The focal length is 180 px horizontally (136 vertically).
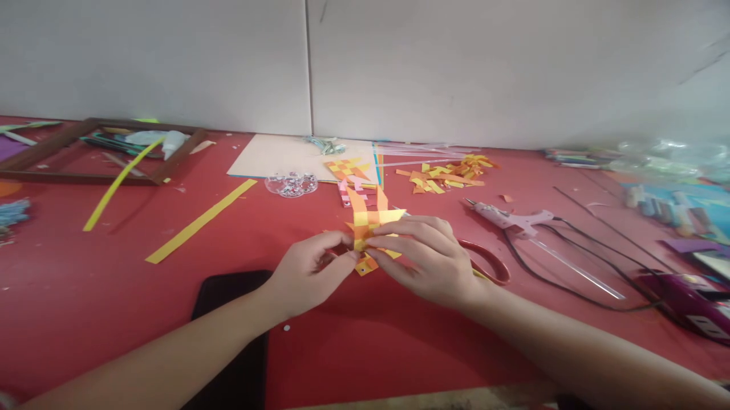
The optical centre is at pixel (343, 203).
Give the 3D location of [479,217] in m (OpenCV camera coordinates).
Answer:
(0.260, 0.036, 0.342)

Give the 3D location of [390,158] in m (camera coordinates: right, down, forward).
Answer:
(0.120, -0.149, 0.446)

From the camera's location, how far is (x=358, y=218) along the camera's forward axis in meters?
0.191

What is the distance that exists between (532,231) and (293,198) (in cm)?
40.8

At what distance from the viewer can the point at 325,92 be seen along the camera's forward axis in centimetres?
40.7

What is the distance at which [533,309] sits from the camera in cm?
17.2

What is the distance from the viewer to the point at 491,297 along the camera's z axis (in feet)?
0.569

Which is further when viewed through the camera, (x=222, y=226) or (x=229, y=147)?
(x=229, y=147)

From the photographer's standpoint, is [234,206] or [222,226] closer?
[222,226]

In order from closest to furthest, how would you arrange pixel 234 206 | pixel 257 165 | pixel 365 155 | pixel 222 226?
1. pixel 222 226
2. pixel 234 206
3. pixel 257 165
4. pixel 365 155

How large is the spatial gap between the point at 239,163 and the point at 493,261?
504 millimetres

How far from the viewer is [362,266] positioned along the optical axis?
24.4cm

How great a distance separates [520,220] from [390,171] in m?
0.258

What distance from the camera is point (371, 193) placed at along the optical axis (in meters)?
0.353

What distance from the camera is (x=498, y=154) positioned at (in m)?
0.515

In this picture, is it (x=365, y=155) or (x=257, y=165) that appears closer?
(x=257, y=165)

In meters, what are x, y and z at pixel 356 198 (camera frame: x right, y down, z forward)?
(0.015, -0.007, 0.196)

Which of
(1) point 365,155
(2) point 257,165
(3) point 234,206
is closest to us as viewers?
(3) point 234,206

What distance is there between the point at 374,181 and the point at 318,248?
246 millimetres

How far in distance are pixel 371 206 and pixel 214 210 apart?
0.262 meters

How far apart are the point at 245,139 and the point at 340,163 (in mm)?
249

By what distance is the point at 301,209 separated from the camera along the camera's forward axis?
0.306 m

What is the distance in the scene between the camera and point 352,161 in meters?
0.406
